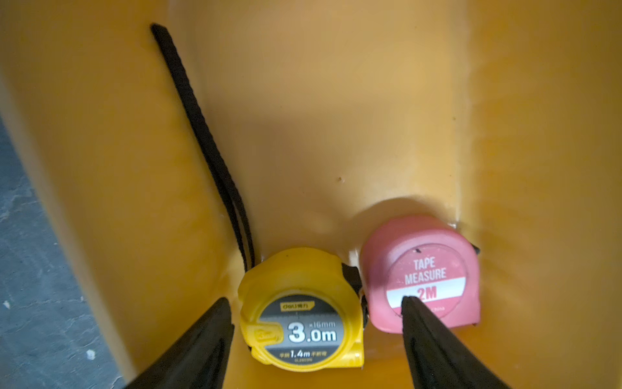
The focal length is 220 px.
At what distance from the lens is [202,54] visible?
0.339 feet

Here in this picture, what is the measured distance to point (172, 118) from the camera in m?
0.094

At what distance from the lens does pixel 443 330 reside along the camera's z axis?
6.7 centimetres

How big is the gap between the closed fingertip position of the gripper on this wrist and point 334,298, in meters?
0.010

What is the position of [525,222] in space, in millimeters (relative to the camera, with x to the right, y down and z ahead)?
(95, 14, 98)

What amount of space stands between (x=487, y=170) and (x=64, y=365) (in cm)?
29.1

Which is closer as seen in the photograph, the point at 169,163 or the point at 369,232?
the point at 169,163

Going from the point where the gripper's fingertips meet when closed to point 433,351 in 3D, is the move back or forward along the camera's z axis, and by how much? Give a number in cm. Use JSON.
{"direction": "back", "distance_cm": 2.9}

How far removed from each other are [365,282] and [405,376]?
6.5 centimetres

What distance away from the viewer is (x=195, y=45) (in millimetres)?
102

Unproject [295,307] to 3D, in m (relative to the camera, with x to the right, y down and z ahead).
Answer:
(-0.009, 0.050, 0.098)

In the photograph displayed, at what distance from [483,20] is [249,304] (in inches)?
6.28

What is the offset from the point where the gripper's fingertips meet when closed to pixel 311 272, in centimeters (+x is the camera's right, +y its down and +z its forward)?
(-0.1, -1.4, 0.5)

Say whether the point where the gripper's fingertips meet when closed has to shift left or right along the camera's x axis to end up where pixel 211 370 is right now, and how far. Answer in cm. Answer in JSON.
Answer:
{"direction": "left", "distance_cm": 4.0}

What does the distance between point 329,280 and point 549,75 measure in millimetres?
115

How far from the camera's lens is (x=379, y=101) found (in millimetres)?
108

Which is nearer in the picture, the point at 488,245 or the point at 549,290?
the point at 549,290

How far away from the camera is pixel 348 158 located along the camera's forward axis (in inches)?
4.50

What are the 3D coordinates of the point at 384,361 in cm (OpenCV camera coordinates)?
(4.4, 10.1, 13.6)

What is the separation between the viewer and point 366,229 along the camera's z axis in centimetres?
12.3

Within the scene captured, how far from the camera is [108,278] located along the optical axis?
0.199 ft

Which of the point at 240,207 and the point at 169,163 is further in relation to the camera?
the point at 240,207

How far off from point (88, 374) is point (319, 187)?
20.6cm

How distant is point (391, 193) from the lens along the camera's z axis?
118 millimetres

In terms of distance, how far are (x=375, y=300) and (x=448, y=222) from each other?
5.8 centimetres
